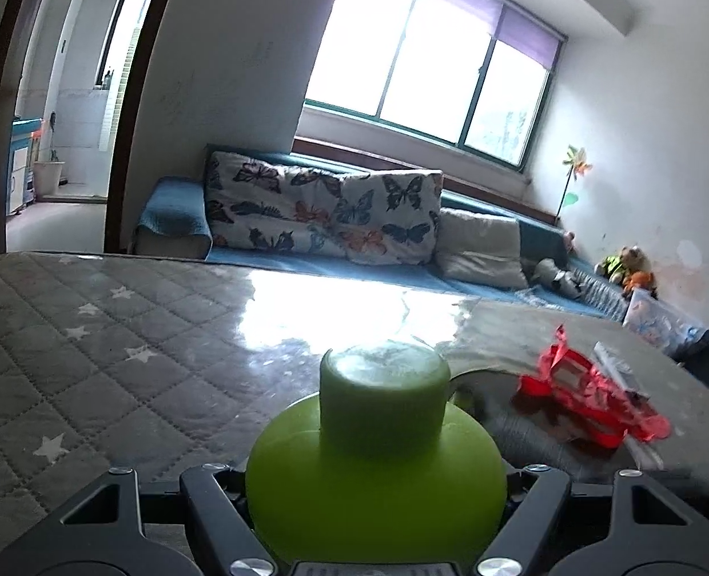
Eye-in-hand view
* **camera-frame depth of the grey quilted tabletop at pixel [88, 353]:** 0.30m
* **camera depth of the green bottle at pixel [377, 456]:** 0.09m
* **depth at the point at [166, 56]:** 1.66m
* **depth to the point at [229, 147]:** 1.91m
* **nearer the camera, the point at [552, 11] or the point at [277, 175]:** the point at [277, 175]
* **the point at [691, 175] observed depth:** 2.03m
